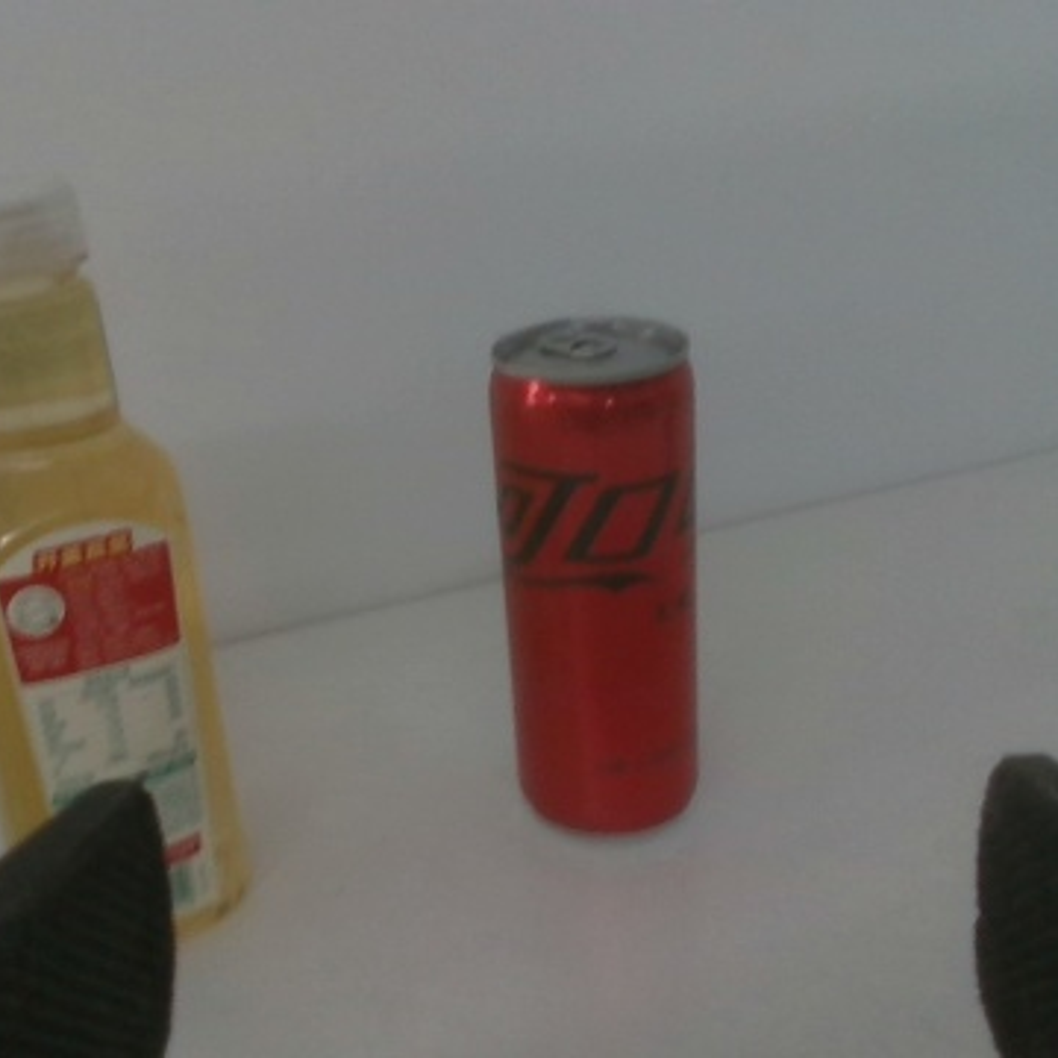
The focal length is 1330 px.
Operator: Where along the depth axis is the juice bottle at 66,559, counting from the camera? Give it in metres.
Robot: about 0.318 m
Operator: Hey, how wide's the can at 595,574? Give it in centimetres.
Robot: about 5.3 cm
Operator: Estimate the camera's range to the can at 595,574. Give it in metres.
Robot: about 0.358 m
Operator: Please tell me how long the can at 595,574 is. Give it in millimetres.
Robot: about 153 mm
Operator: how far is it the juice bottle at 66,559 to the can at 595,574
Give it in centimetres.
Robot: about 13.5 cm
